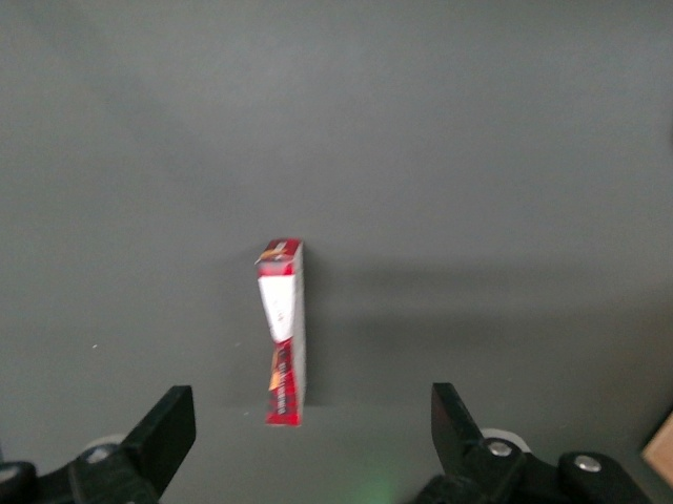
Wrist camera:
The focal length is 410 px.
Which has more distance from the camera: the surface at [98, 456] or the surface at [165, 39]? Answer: The surface at [165, 39]
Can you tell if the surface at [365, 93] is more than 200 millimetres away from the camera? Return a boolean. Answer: True
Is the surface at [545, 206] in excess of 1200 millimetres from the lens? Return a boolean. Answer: False
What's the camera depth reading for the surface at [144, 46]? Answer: ~490 millimetres
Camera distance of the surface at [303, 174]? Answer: ~520 millimetres
